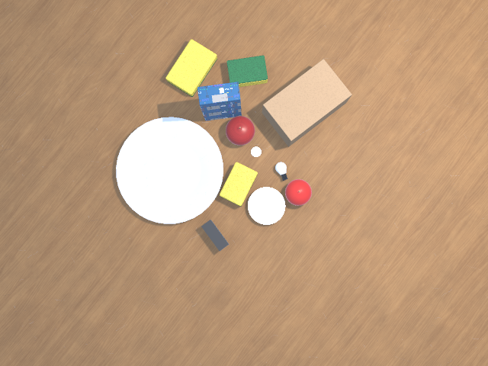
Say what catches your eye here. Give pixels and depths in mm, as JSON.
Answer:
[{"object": "bowl", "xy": [266, 205], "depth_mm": 1467}, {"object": "box", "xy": [219, 101], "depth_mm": 1310}]

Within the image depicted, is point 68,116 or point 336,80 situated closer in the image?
point 336,80

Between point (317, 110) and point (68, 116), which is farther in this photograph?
point (68, 116)

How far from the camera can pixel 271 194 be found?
1468 mm

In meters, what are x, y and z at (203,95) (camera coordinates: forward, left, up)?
(1.311, 0.084, 0.183)

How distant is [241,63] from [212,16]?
151mm

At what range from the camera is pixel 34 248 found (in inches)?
57.76

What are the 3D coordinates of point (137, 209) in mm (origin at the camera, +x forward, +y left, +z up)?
(1456, 247, -61)

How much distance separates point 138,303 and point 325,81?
0.664 m

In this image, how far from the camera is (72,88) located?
1.500 m

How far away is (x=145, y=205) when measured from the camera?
146.1cm

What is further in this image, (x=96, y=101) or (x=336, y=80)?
(x=96, y=101)

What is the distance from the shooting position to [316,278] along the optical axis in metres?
1.455

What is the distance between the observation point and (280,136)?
1.481 m

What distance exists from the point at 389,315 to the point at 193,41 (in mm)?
784

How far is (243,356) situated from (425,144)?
653mm

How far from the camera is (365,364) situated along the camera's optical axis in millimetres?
1437

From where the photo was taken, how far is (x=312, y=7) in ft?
4.962
